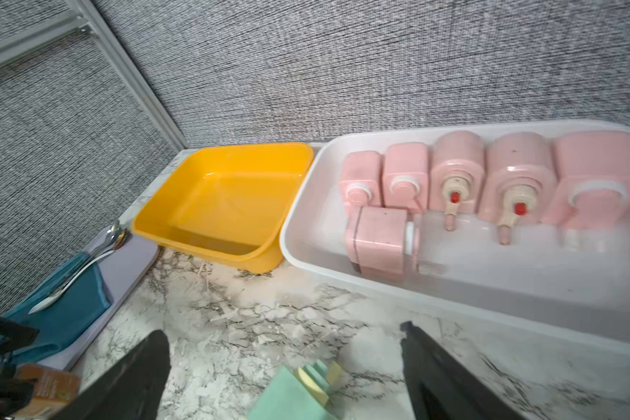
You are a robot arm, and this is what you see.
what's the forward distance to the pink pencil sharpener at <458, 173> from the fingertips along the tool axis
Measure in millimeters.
205 mm

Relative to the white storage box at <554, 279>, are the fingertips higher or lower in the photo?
Lower

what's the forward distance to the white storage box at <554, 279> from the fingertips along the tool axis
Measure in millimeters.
132 mm

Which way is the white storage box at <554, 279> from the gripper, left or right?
Right

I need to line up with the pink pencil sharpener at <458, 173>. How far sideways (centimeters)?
Right by 20.1 cm

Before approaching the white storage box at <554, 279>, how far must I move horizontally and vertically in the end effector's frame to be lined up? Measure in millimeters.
Right by 279 mm, down by 85 mm

